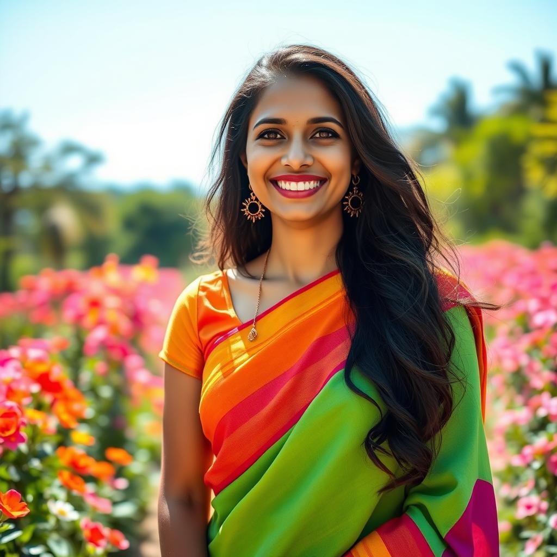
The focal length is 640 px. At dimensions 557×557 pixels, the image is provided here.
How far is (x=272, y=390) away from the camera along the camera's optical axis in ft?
5.53

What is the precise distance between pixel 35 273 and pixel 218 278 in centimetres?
1198

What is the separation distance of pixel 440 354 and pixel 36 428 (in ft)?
4.18

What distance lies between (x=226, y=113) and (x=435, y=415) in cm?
111

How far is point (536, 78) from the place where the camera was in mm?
25891

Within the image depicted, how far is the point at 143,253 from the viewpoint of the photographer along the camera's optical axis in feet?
67.8

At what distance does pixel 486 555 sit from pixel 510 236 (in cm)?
1960

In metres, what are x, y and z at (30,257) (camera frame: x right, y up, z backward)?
(-5.30, 0.46, -13.62)

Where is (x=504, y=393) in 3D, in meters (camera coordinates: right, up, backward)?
(1.30, -0.66, -3.67)

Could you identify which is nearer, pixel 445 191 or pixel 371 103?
pixel 371 103

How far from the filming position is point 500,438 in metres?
3.31

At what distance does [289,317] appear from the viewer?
178 centimetres

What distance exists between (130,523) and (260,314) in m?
1.76

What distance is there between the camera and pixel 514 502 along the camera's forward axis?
292cm

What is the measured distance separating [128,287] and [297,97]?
2.24m

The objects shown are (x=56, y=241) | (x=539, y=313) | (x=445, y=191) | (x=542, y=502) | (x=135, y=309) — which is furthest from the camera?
(x=445, y=191)

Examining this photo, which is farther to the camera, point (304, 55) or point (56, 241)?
point (56, 241)

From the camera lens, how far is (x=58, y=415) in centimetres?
212

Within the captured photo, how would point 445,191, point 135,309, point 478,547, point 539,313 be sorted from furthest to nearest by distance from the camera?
1. point 445,191
2. point 135,309
3. point 539,313
4. point 478,547

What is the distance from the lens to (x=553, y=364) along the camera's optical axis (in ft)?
9.27

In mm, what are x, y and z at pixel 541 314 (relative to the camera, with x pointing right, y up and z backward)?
(1229, -169, -2979)

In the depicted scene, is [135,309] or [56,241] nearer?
[135,309]

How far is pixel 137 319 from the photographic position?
3660 mm
